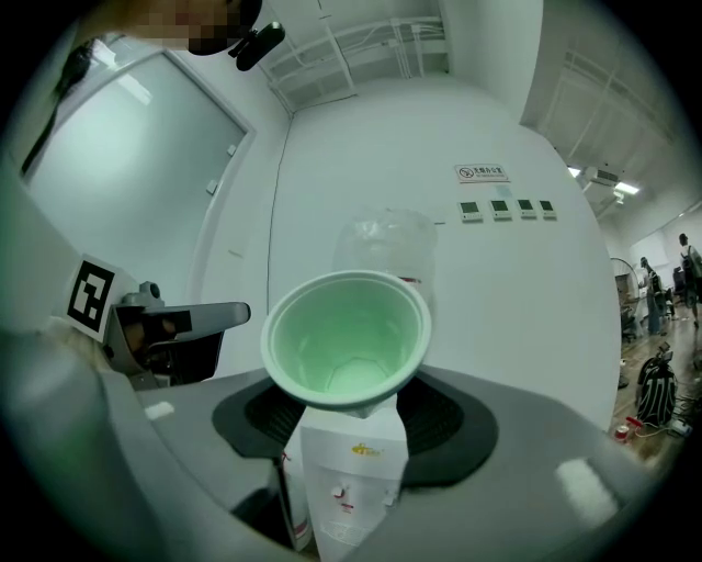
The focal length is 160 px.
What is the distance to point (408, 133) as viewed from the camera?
2.447ft

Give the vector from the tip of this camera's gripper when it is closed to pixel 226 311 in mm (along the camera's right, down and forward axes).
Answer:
(-119, -21, 37)

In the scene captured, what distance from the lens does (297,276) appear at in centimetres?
71.6

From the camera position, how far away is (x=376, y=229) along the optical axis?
373 millimetres

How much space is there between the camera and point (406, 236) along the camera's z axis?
36.1 centimetres

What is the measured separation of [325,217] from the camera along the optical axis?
0.75 m

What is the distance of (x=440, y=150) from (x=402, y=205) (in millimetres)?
421

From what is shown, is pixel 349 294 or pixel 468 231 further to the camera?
pixel 468 231

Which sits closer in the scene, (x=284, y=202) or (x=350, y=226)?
(x=350, y=226)

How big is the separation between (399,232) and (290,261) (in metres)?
0.56

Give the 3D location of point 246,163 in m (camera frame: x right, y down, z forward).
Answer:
(-0.707, -0.788, 0.870)

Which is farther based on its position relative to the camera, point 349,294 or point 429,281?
point 429,281

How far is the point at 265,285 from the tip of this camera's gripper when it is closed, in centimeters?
77.6

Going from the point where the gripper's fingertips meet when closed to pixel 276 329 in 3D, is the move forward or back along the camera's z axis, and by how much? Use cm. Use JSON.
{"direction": "back", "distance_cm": 2.0}

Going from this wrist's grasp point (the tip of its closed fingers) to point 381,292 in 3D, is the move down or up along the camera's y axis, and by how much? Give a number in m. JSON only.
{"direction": "up", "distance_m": 0.045}

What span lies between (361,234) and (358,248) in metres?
0.04

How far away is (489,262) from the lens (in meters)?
0.49

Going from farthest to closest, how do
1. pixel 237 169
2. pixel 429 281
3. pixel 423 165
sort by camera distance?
pixel 237 169
pixel 423 165
pixel 429 281

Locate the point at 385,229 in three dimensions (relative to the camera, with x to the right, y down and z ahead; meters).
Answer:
(0.080, -0.114, 0.368)

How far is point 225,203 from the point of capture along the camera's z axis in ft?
2.50

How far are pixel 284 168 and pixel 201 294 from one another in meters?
0.95

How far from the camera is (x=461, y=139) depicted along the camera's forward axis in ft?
2.09

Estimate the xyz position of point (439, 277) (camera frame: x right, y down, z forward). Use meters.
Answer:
(0.309, -0.008, 0.539)

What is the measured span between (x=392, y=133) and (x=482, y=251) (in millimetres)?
850

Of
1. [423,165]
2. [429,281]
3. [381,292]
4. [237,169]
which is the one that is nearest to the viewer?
[381,292]

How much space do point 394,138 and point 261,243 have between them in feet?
3.16

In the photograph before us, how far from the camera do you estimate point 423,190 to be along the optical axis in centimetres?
63.3
